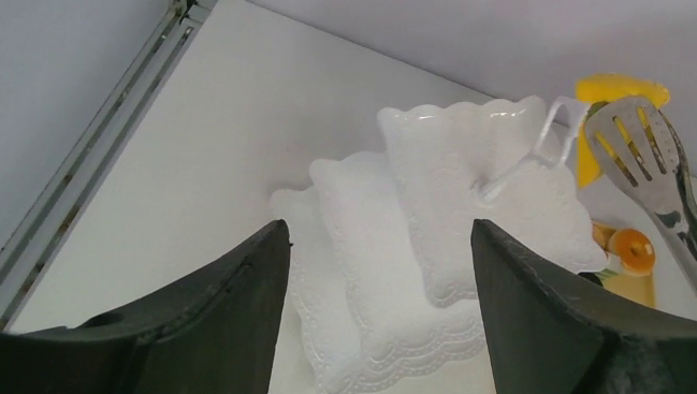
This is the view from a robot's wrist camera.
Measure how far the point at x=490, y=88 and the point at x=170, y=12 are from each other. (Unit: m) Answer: ~0.504 metres
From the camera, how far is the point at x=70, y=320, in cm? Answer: Estimated at 48.5 centimetres.
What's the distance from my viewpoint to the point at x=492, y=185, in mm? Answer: That's 330 millimetres.
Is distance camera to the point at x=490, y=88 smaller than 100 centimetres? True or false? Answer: true
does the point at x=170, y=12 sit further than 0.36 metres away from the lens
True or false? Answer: true
